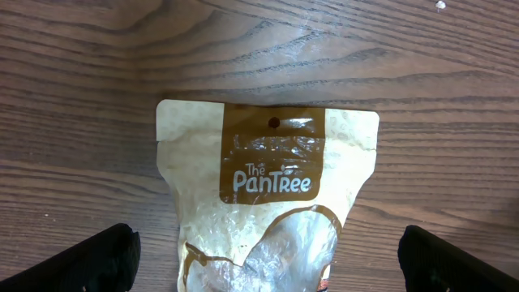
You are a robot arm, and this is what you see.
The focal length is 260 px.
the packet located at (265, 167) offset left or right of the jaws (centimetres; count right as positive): 0.4
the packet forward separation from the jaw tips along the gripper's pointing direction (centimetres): 7.9
